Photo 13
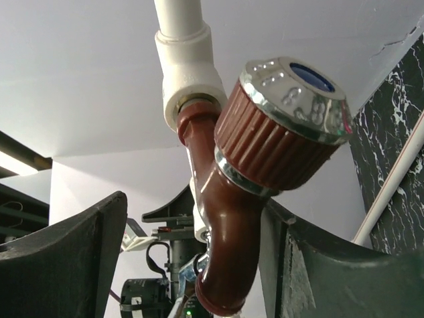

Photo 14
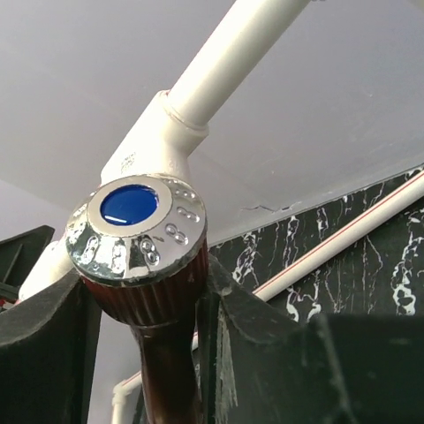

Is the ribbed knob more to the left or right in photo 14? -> left
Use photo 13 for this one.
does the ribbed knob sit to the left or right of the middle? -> right
